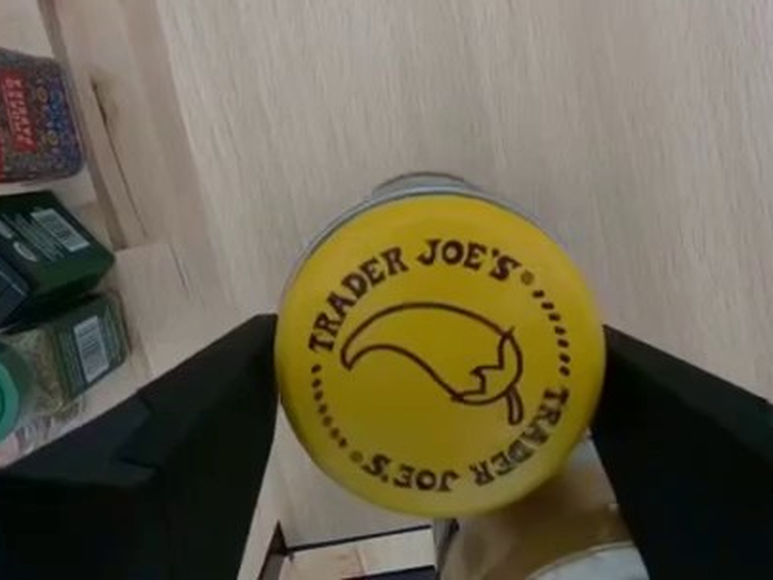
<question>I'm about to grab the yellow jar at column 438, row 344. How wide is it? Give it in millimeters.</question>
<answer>A grasp on the yellow jar at column 438, row 344 requires a jaw opening of about 46 mm.</answer>
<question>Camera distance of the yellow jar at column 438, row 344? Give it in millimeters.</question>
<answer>The camera depth at the yellow jar at column 438, row 344 is 85 mm.</answer>
